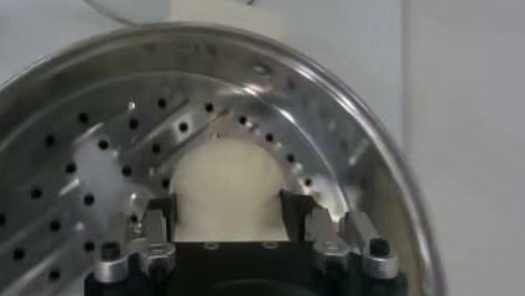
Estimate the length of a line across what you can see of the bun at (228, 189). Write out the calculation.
Actual size ≈ 6.1 cm
Endpoints: (172, 189), (279, 189)
Size in the image = 279 - 172 = 107 px
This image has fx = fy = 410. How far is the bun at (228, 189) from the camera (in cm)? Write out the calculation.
Distance = focal length * actual size / size in the image = 410 * 6.1 / 107 = 23.4 cm
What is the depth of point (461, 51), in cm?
49.6
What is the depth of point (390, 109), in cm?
53.0
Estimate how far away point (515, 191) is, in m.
0.403
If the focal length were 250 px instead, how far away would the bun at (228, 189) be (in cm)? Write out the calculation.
Distance = focal length * actual size / size in the image = 250 * 6.1 / 107 = 14.3 cm
